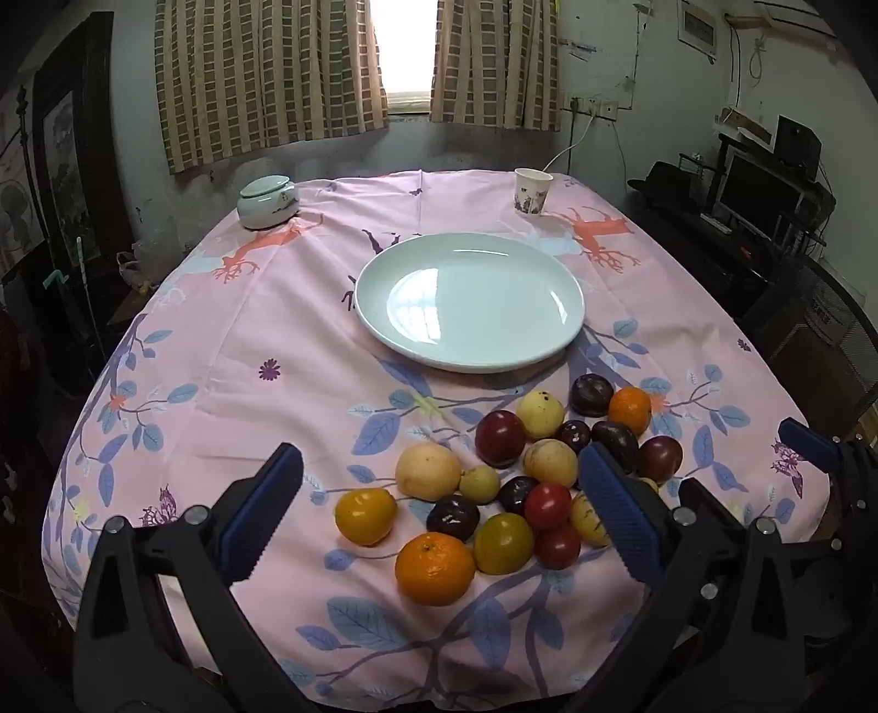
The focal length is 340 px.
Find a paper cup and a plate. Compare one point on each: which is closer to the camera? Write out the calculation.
Paper cup: pixel (532, 184), depth ~ 53.9 cm
Plate: pixel (473, 303), depth ~ 38.7 cm
Comparison: 38.7 < 53.9
Answer: plate
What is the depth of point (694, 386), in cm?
28.8
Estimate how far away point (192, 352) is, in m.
0.330
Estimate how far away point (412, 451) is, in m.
0.230
